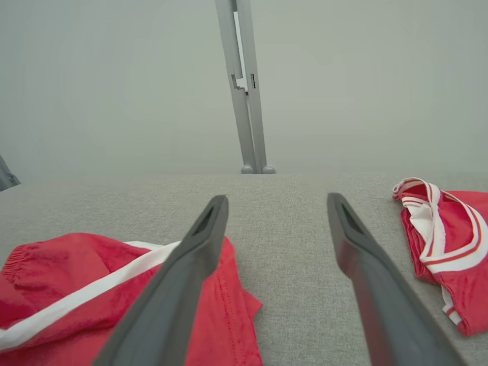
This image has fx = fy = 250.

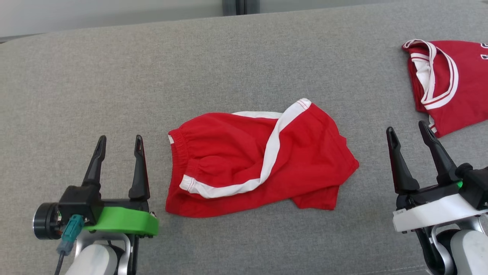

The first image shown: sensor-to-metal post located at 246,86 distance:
66.2 cm
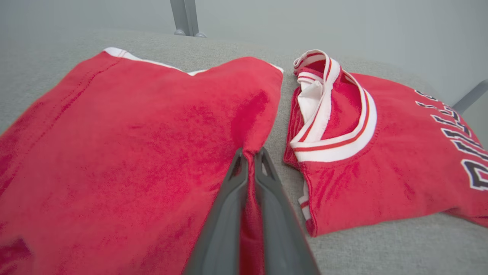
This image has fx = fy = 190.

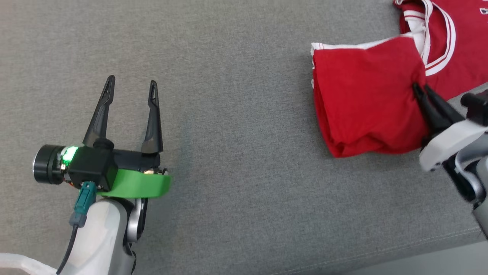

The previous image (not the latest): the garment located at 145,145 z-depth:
12.8 cm
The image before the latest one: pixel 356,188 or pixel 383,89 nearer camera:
pixel 356,188
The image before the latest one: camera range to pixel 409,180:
13.9 cm
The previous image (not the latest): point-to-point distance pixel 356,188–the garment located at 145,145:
15.2 cm
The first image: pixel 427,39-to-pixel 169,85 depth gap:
21.7 cm
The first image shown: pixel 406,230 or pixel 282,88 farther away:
pixel 282,88
